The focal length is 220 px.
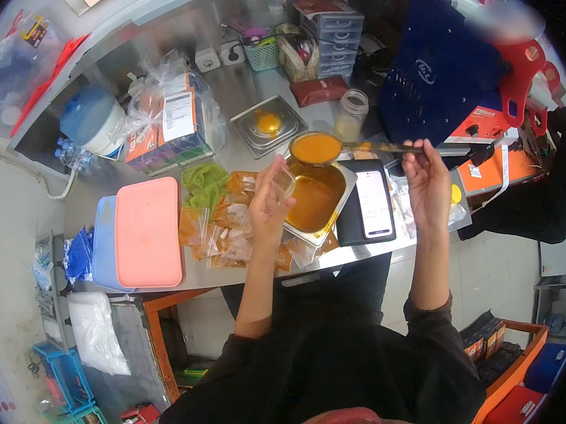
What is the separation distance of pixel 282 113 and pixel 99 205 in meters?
0.686

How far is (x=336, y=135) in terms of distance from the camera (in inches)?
19.27

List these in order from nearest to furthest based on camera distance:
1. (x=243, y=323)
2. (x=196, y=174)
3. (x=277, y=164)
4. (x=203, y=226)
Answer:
(x=277, y=164) < (x=243, y=323) < (x=203, y=226) < (x=196, y=174)

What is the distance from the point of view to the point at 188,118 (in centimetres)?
45.5

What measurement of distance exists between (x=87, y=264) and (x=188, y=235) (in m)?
0.437

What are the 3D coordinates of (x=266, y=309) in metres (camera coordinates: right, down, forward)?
(-0.029, 0.186, 0.384)

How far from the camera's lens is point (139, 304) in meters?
0.492

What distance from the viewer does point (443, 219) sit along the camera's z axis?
23.2cm

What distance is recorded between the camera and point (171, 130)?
446 mm

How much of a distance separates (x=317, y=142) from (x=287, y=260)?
1.051ft

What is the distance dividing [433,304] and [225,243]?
0.455 metres

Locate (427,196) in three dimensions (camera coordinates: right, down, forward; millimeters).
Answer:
(199, -23, 250)

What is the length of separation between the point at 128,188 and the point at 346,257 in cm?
72.3

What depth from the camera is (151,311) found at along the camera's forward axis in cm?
52.5

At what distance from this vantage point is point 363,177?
0.497m

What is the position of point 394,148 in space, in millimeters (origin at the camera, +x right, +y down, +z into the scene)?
(143, -81, 243)

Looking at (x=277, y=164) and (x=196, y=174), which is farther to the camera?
(x=196, y=174)

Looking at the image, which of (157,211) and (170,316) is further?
(170,316)

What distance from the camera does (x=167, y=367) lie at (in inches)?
19.55

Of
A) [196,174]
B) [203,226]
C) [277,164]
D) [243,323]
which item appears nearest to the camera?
[277,164]

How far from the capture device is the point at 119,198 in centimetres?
53.0

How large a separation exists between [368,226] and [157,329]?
677mm
